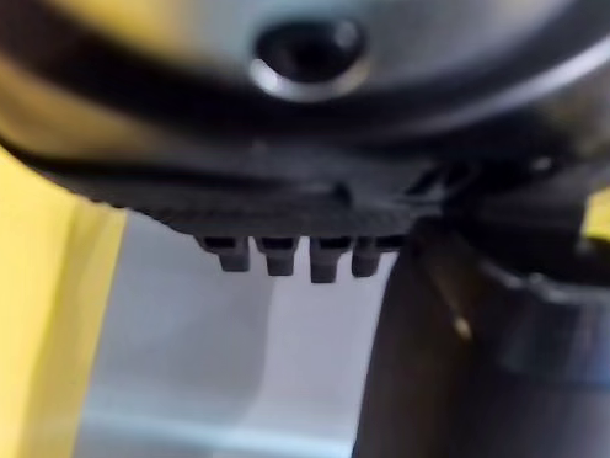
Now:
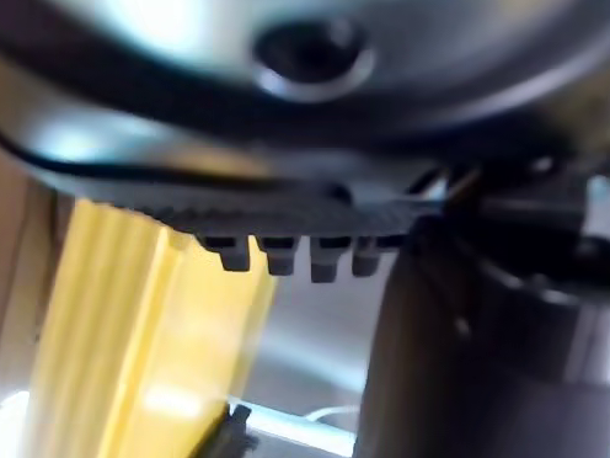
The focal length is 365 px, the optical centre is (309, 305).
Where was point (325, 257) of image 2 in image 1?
on the gripper
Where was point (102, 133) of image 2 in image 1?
moved
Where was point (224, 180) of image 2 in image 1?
on the gripper
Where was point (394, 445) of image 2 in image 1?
on the gripper
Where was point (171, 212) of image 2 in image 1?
on the gripper
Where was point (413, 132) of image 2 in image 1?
on the gripper
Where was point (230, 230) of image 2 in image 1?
on the gripper
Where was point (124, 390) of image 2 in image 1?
out of view
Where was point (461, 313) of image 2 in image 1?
on the gripper
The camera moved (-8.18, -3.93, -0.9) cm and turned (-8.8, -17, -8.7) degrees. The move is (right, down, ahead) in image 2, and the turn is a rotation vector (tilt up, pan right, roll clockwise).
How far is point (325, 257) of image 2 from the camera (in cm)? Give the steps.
Match in image 1: it moves with the camera, so can't triangulate
Estimated depth ≈ 11.6 cm
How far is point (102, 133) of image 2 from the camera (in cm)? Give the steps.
Match in image 1: it moved, so can't triangulate
Estimated depth ≈ 4.8 cm
